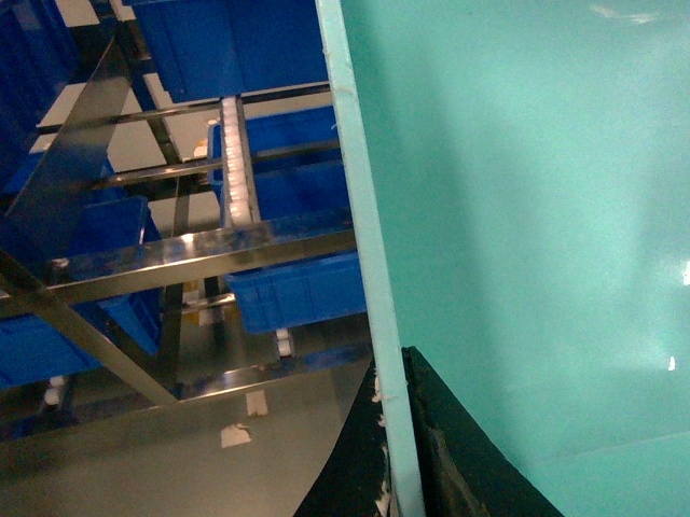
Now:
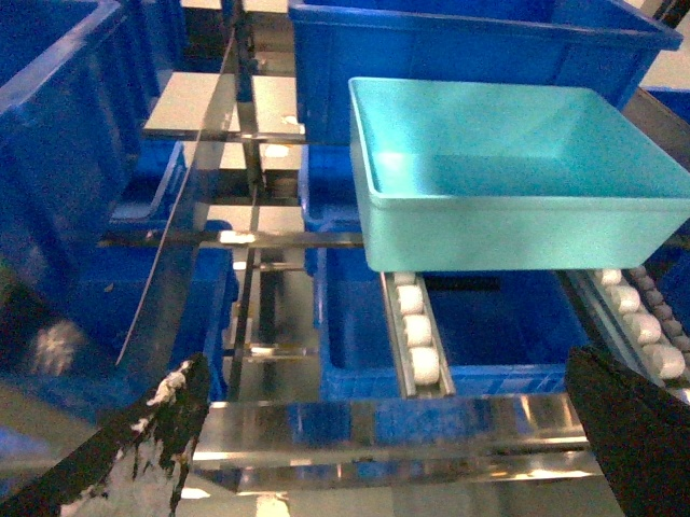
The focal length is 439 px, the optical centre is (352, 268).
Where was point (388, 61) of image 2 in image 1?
[215, 28]
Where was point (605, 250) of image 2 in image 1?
hidden
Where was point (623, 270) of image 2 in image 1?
hidden
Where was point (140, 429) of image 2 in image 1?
on the gripper
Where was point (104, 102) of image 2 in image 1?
out of view
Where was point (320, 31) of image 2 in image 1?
[151, 13]
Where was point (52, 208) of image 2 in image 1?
out of view
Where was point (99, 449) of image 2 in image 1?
on the gripper
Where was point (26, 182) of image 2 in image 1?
out of view
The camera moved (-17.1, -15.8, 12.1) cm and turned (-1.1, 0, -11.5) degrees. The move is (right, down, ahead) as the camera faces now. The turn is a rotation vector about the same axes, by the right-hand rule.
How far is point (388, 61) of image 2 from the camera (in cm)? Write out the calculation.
In image 1: (215, 28)
Lens distortion: small
Without the rotation = (215, 28) rotated by (1.1, 0, 11.5) degrees = (265, -6)
Shift in x = 265 − 388 = -123 px
Pixels from centre = 265 − 352 = -87 px
Depth = (focal length × move right − pixels from centre × move ahead) / shift = (439 × (-17.1) − (-87) × 12.1) / (-123) = (-7506.9 − (-1052.7)) / (-123) = -6454.2 / (-123) = 52.5 cm
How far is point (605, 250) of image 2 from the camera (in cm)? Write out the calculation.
In image 1: hidden, so can't triangulate
Depth ≈ 43.7 cm
